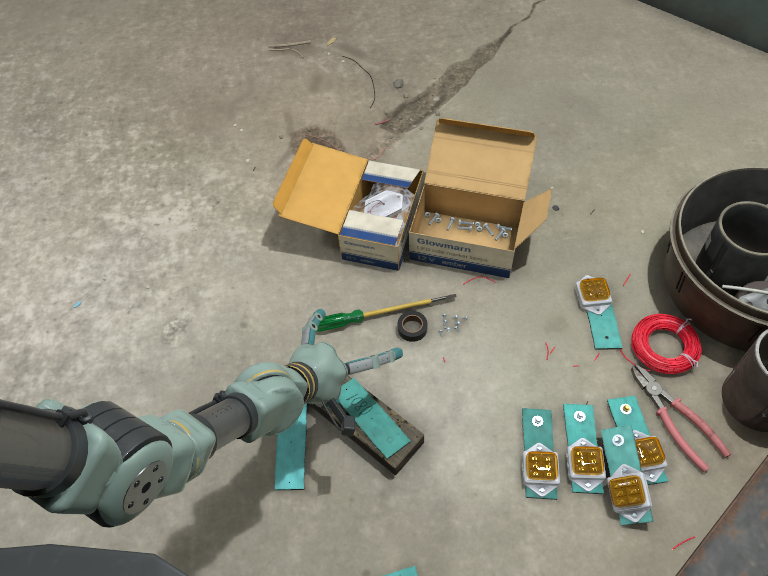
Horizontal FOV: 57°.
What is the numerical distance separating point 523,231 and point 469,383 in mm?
293

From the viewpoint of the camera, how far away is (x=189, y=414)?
779mm

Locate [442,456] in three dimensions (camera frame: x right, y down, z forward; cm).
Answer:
(9.5, 27.2, 115.1)

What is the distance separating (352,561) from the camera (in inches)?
41.93

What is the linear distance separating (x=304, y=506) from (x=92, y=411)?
537 mm

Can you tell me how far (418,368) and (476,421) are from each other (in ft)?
0.451

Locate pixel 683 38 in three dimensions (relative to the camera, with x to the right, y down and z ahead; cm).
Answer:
(72.1, -60.0, 171.4)

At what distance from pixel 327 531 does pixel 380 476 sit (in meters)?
0.118

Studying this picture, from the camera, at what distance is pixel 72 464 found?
0.559 m

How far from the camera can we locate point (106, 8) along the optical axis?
187.6 cm

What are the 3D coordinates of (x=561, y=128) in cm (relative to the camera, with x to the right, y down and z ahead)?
(38.9, -34.9, 155.9)

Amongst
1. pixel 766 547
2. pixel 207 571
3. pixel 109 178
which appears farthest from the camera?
pixel 109 178

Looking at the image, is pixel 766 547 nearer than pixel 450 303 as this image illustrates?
Yes

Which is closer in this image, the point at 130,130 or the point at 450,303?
the point at 450,303

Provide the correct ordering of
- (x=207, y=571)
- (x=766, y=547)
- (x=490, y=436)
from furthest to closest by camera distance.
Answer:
(x=490, y=436) → (x=207, y=571) → (x=766, y=547)

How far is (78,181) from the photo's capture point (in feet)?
5.012

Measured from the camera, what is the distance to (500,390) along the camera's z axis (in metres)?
1.212

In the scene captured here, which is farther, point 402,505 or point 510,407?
point 510,407

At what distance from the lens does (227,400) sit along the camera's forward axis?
84.7 centimetres

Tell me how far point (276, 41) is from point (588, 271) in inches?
38.29

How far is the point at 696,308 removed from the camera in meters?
1.226

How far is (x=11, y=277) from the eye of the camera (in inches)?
54.71

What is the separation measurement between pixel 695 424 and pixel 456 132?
0.669 meters
